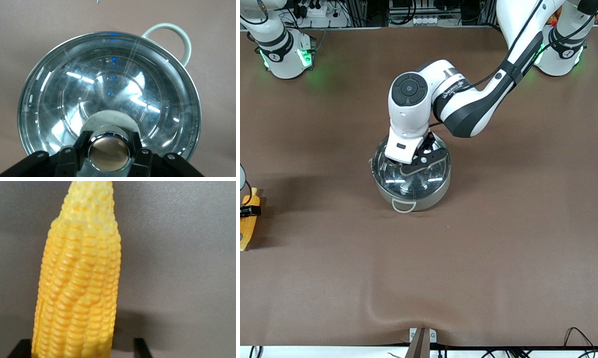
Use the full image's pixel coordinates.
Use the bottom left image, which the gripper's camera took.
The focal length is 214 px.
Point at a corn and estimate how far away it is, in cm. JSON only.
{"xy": [76, 293], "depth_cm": 10.2}
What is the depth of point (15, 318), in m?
0.15
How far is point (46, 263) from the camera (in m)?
0.11
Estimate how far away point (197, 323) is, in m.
0.15
